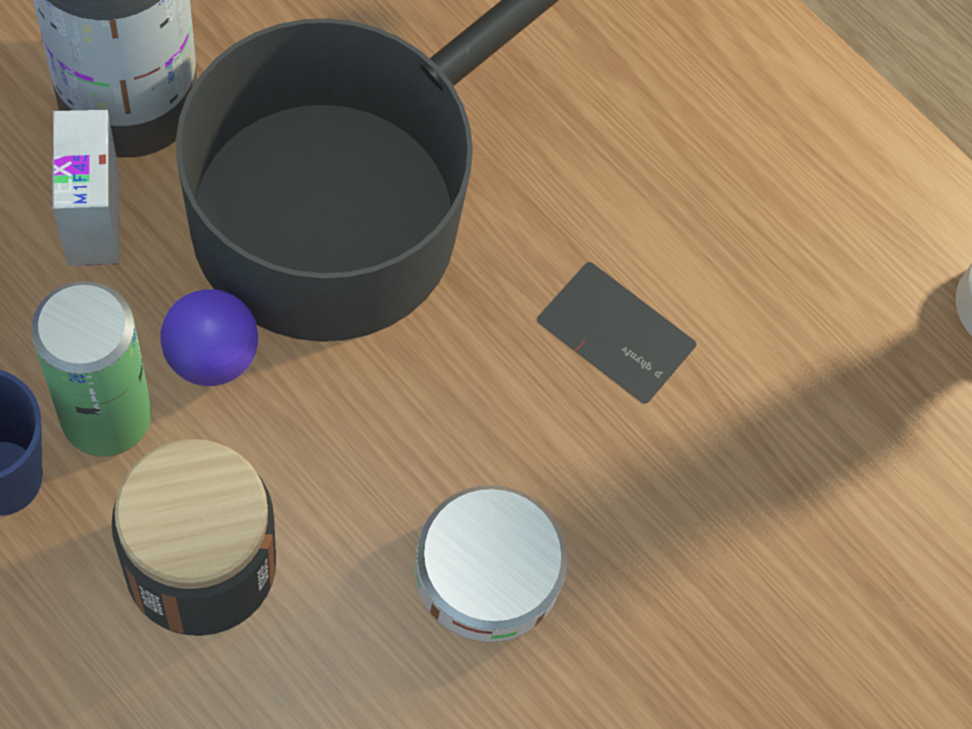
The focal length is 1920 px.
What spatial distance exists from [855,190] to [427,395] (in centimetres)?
31.2

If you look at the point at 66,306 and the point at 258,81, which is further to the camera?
the point at 258,81

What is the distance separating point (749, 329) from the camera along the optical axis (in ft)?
3.886

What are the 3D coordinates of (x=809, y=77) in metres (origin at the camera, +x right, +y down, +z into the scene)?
(0.212, -0.189, 1.259)

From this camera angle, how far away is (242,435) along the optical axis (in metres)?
1.129

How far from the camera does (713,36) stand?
1265 mm

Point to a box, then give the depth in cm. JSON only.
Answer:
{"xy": [85, 187], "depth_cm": 109.7}

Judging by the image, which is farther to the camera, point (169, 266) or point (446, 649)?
point (169, 266)

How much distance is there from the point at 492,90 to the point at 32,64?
29.2cm

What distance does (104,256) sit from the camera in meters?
1.153

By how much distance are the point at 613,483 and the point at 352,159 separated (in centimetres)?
26.3

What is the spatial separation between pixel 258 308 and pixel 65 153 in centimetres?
14.2

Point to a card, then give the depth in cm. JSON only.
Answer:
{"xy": [617, 332], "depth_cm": 117.5}

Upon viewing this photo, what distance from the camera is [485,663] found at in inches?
42.85

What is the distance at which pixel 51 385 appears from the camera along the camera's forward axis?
40.68 inches

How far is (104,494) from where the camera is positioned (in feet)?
3.635

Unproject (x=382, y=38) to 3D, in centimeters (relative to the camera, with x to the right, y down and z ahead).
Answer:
(-6.2, -19.3, 113.7)

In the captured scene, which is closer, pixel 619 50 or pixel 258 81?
pixel 258 81

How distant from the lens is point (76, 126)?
1.112m
